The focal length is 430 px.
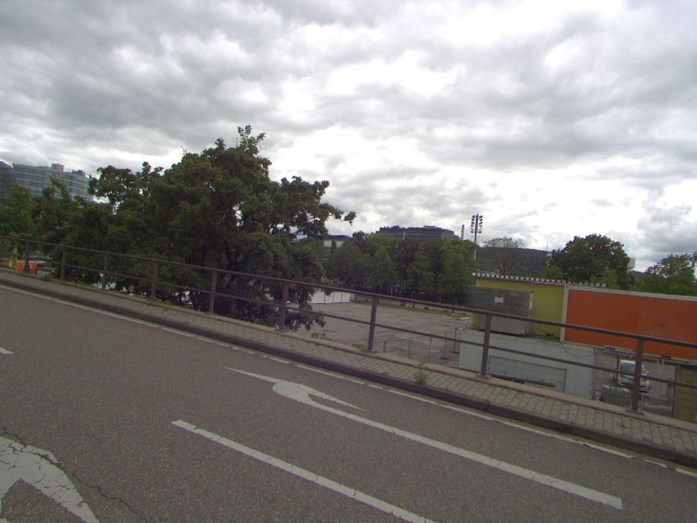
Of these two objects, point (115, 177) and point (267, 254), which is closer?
point (267, 254)

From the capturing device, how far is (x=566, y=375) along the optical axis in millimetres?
19812

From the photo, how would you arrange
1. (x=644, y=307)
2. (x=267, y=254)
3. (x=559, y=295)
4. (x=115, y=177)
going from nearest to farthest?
(x=267, y=254) → (x=115, y=177) → (x=644, y=307) → (x=559, y=295)

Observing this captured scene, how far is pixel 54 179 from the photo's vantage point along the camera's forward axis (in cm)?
1457

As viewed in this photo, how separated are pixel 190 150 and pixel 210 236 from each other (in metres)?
4.98

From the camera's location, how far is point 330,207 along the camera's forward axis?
15.7 m

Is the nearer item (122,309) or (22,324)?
(22,324)

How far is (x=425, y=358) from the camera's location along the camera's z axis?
30.3 metres

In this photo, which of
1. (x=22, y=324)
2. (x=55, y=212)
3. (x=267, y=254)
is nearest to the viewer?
(x=22, y=324)

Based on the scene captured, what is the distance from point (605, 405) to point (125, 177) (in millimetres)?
23035

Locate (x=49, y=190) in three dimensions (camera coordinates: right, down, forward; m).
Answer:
(-9.67, -2.20, 13.93)

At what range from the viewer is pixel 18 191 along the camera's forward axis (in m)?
61.2

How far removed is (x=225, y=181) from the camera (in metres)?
11.3

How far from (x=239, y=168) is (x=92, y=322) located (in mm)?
6107

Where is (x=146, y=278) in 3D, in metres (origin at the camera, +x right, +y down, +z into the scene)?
(-5.44, 0.45, 11.53)

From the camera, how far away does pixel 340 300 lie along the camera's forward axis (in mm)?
78189

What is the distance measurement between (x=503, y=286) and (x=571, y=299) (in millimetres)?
4189

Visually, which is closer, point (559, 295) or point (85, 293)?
point (85, 293)

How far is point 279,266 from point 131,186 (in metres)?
8.38

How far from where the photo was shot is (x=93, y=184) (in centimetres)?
1620

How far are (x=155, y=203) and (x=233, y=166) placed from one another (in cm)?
361

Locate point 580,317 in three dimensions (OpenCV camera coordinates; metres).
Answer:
(10.62, 2.49, 19.70)

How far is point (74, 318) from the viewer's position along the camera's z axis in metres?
8.39
